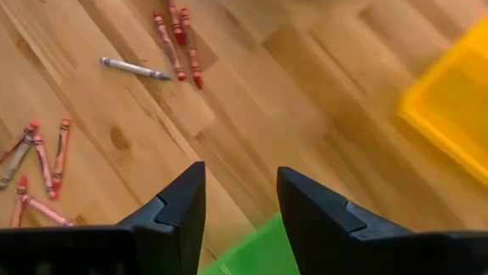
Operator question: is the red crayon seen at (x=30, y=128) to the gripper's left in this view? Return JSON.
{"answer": true}
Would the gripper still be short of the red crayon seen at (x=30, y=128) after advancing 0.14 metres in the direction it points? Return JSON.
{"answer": true}
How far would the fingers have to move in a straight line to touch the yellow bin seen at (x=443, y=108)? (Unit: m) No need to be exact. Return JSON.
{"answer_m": 0.26}
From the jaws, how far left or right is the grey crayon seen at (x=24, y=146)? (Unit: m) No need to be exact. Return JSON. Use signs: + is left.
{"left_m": 0.27}
